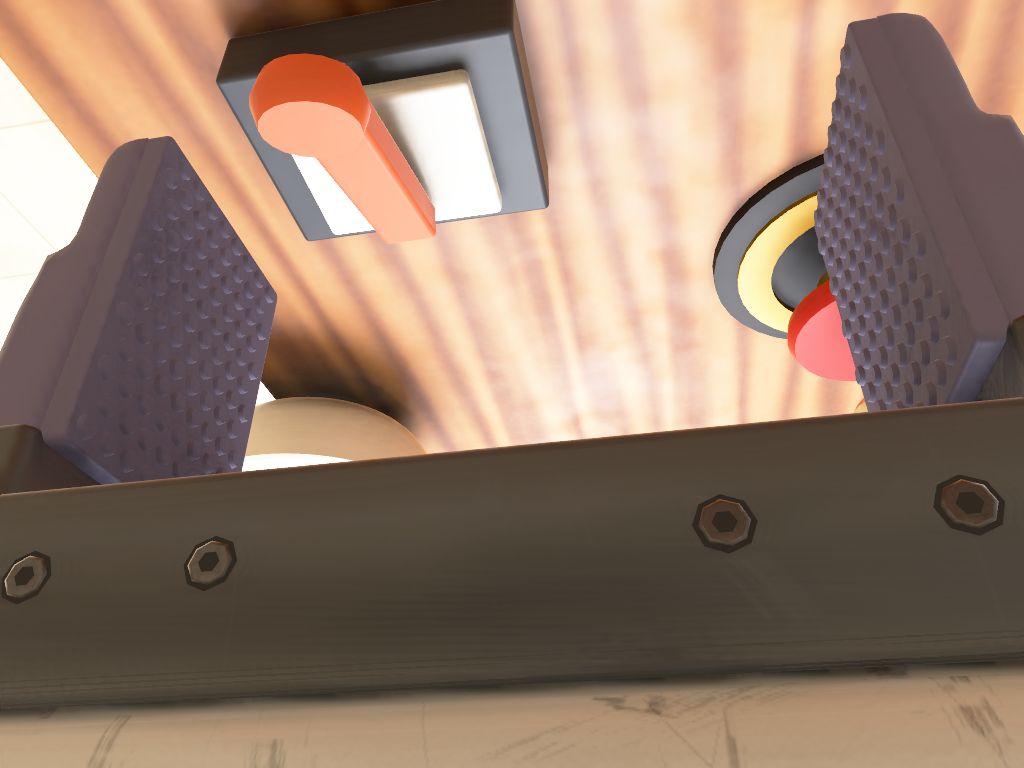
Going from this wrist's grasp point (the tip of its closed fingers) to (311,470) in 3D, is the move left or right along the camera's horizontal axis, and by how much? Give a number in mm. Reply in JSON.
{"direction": "left", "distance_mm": 18}

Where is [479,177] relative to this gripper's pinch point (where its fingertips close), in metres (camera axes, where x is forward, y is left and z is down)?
(0.130, 0.010, -0.034)

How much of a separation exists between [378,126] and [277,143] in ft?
0.098

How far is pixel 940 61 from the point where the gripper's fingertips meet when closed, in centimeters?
6.0

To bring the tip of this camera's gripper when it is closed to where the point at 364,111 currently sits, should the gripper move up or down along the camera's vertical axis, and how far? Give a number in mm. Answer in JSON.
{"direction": "up", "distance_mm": 32}

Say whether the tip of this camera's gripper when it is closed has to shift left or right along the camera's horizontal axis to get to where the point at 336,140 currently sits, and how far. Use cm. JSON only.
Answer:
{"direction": "left", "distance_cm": 4.2}

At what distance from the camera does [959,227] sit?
83mm

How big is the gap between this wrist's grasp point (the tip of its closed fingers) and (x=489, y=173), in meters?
0.135

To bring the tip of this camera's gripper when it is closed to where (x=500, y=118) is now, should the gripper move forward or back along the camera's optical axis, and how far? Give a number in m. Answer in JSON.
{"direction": "forward", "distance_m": 0.121}

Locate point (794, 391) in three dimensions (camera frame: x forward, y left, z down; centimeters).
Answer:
(41.6, -14.5, 0.4)

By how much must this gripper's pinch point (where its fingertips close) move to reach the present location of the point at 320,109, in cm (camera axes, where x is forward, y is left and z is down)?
(5.4, 4.3, -3.0)

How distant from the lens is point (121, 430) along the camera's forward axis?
101mm

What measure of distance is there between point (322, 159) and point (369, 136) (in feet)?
0.053

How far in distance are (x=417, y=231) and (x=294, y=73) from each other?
8.6cm

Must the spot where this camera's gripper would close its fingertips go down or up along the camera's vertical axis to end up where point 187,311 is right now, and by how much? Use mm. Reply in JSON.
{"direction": "down", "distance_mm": 21}

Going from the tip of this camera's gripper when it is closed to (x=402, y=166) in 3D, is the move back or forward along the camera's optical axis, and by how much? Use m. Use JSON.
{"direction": "forward", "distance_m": 0.104}

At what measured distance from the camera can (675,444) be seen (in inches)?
2.65

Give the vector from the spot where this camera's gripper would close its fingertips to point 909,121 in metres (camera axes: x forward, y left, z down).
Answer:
(-0.035, -0.045, 0.002)

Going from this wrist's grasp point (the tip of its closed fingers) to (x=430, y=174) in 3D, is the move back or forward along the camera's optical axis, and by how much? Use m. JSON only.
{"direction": "forward", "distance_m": 0.129}

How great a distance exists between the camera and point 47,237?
5.243 feet
